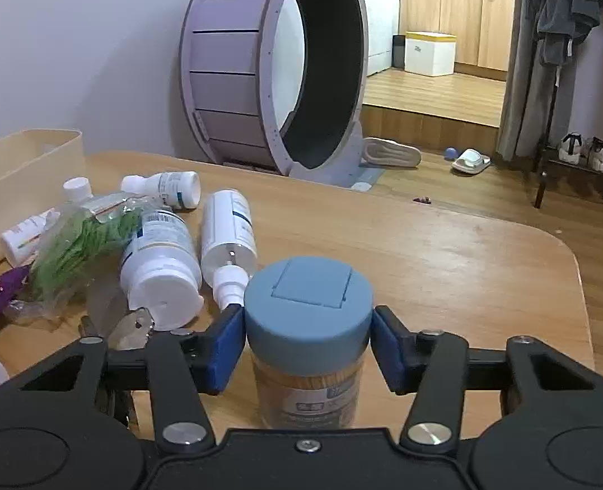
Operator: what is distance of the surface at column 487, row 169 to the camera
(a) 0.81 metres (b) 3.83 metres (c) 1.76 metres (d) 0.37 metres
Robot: (c) 1.76 metres
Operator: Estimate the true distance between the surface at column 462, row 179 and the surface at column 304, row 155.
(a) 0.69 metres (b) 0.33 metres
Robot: (a) 0.69 metres
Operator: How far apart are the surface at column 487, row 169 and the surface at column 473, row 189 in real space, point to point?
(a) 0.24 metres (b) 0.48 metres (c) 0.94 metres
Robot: (a) 0.24 metres
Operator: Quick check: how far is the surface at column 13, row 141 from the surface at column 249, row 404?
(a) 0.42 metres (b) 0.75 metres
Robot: (a) 0.42 metres
